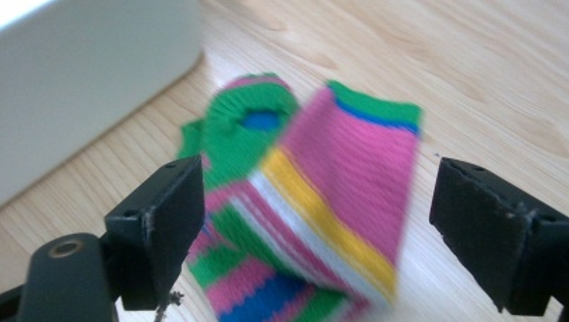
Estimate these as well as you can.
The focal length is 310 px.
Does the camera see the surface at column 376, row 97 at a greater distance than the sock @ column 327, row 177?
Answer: yes
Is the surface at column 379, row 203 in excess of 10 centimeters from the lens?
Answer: yes
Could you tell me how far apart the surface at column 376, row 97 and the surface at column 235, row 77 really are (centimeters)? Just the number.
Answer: 10.0
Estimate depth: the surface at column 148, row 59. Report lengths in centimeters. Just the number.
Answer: 16.8
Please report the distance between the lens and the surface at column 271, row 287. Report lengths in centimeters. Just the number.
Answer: 13.8
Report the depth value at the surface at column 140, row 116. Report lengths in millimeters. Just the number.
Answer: 192
